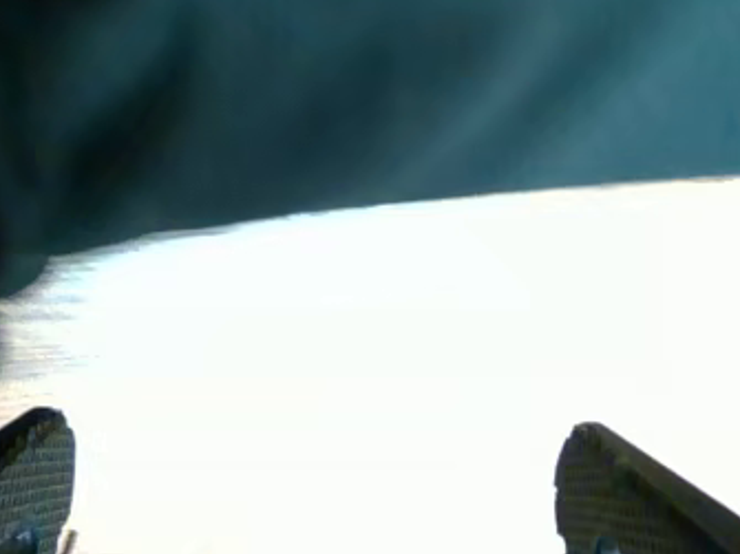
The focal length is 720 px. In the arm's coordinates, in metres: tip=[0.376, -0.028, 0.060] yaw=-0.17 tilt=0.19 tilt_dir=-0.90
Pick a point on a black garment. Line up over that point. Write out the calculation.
Black garment: at (25, 27)
Going straight down, the gripper lands at: (272, 176)
Offset right in the image ≈ -0.043 m
Offset up in the image ≈ 0.035 m
Image right, in the arm's axes = (cos(yaw), sin(yaw)) = (cos(-0.17), sin(-0.17)) = (0.986, -0.169)
Image up, in the arm's axes = (-sin(yaw), cos(yaw)) = (0.169, 0.986)
Move = offset right × image right + offset up × image up = -0.043 × (0.986, -0.169) + 0.035 × (0.169, 0.986) = (-0.036, 0.042) m
Goal = tip + move = (0.376, -0.028) + (-0.036, 0.042) = (0.340, 0.014) m
Length of the move = √((-0.036)² + 0.042²) = 0.055 m
Lined up before moving (within 0.02 m)? 0.055 ≥ 0.02, so no
